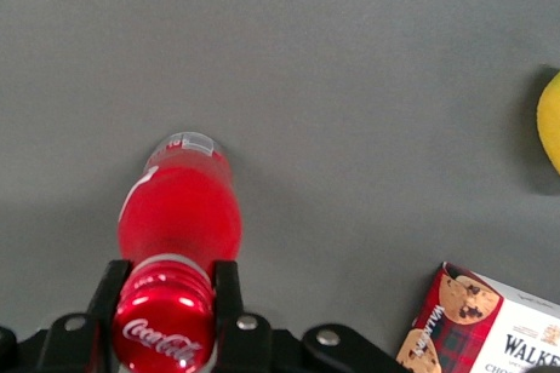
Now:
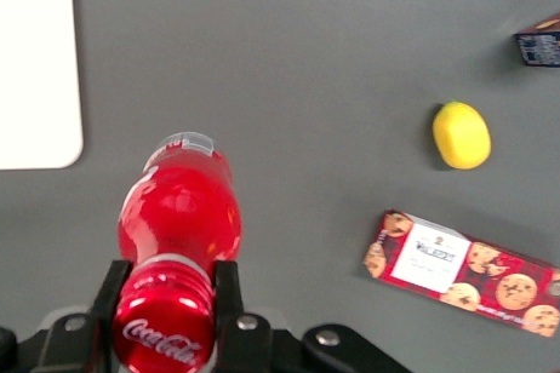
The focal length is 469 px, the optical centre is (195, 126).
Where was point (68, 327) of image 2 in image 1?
on the gripper
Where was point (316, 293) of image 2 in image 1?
out of view
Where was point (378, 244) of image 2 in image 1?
[426, 333]
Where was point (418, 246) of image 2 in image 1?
[509, 345]
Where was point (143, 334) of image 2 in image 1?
moved
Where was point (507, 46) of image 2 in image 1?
out of view
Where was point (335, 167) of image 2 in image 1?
[346, 182]
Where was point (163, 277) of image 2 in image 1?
moved
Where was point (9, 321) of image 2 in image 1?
out of view
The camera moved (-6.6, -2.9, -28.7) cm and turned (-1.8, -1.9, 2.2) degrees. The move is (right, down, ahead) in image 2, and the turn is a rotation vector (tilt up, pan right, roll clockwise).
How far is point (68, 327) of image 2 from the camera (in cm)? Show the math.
Match in image 1: it moves with the camera, so can't triangulate
Depth by eye ≈ 10.9 cm
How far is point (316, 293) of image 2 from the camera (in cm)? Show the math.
Match in image 1: out of view, so can't triangulate
Depth by eye ≈ 62.0 cm
